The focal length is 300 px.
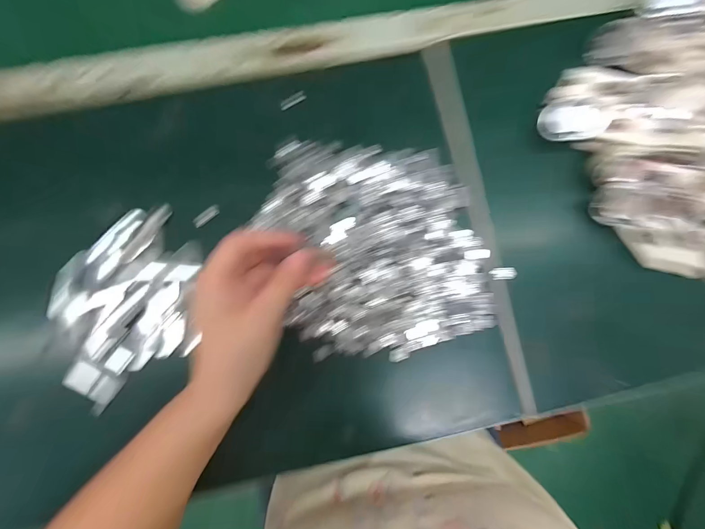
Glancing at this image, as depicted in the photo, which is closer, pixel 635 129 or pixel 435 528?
pixel 435 528

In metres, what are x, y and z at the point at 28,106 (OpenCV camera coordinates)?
(-0.338, -0.165, 0.316)

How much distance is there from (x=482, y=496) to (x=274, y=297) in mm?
243

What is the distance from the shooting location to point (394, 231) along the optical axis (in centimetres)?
30.5

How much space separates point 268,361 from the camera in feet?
0.746

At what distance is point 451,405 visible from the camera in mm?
488

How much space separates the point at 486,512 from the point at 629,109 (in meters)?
0.382

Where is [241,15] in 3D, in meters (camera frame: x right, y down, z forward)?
(-0.290, -0.651, 0.791)

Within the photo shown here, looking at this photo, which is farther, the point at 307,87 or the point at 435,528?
the point at 307,87

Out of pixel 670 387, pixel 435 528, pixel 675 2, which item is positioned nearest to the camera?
pixel 435 528

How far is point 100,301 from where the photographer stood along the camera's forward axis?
0.286 meters

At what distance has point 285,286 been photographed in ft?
0.703

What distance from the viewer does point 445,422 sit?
1.581ft

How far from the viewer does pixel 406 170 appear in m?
0.312

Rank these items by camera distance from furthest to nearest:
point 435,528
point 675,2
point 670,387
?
point 675,2
point 670,387
point 435,528

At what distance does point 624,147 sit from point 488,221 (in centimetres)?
14.1

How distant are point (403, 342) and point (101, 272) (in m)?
0.291

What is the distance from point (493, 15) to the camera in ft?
1.126

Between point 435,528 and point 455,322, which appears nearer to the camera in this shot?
point 435,528

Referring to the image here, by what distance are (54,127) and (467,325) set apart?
0.623 metres

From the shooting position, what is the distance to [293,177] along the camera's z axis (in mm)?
310

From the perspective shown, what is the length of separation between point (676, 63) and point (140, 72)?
53.1cm

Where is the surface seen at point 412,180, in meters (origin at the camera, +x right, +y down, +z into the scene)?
(0.062, -0.087, 0.311)
